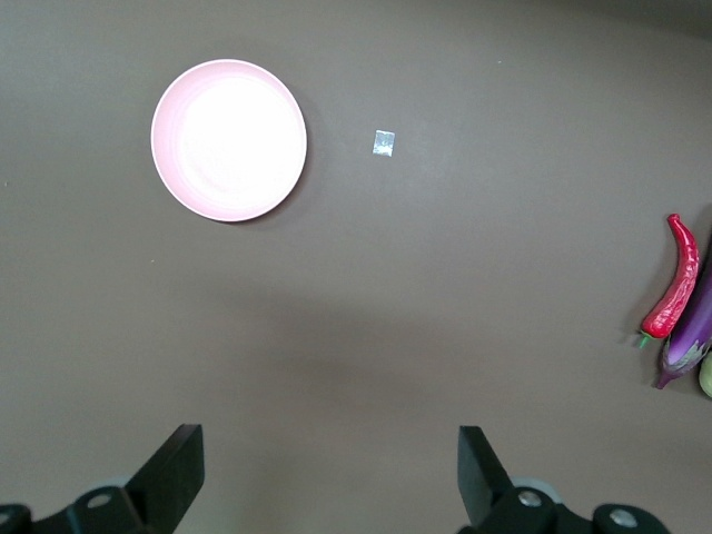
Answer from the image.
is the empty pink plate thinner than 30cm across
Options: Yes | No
Yes
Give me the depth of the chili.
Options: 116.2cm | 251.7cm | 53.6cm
53.6cm
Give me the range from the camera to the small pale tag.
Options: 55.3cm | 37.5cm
55.3cm
